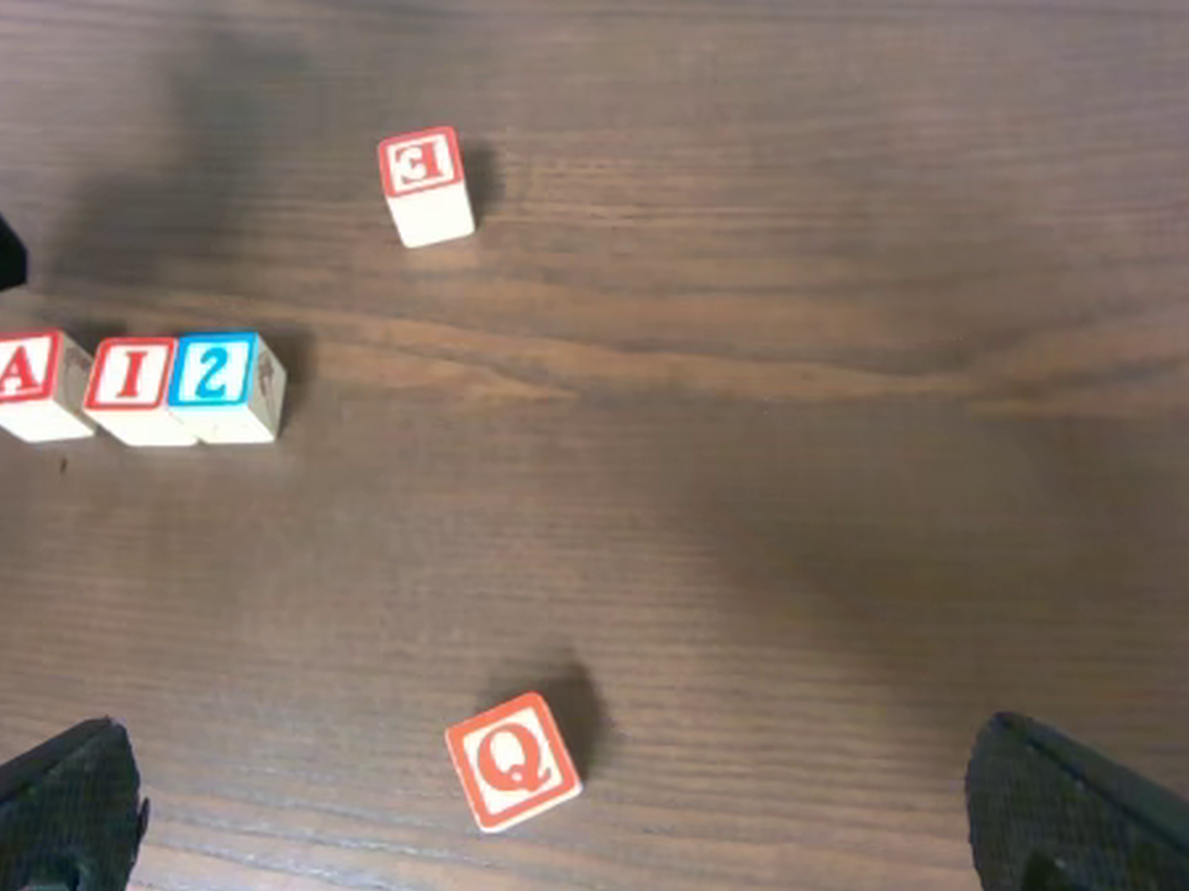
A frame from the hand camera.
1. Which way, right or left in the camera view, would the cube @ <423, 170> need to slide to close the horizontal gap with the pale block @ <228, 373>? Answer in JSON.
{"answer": "left"}
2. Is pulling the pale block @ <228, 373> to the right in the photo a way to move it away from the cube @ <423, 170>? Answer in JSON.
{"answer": "no"}
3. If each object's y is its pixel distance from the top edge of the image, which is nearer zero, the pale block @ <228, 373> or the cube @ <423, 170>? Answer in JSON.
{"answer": "the cube"}
